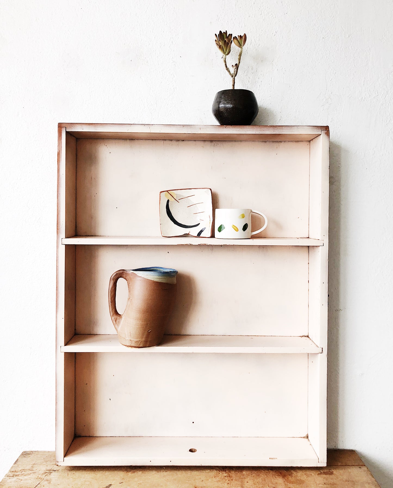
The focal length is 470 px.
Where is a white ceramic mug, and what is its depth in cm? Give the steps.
Position in the image: (235, 223)
Opposite edges: (214, 224), (267, 222)
Size in pixels = √((267 - 214)² + (224 - 222)²) = 53 px
Real size ≈ 11.8 cm
Depth = focal length · real size / size in pixels = 470 · 11.8 / 53 = 104.6 cm
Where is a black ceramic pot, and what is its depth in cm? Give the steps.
Position in the image: (235, 107)
Opposite edges: (212, 107), (257, 107)
Size in pixels = 257 - 212 = 45 px
Real size ≈ 10.3 cm
Depth = focal length · real size / size in pixels = 470 · 10.3 / 45 = 107.6 cm
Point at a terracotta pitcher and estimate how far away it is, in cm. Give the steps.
Position in the image: (143, 305)
Opposite edges: (132, 347), (154, 267)
Size in pixels = √((154 - 132)² + (347 - 267)²) = 83 px
Real size ≈ 18.3 cm
Depth = focal length · real size / size in pixels = 470 · 18.3 / 83 = 103.6 cm
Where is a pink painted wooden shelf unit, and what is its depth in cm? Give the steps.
Position in the image: (219, 309)
Opposite edges: (190, 126), (197, 465)
Size in pixels = √((197 - 190)² + (465 - 126)²) = 339 px
Real size ≈ 83.0 cm
Depth = focal length · real size / size in pixels = 470 · 83.0 / 339 = 115.1 cm
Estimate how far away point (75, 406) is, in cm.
117.1
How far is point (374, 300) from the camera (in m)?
1.174
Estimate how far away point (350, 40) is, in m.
1.153
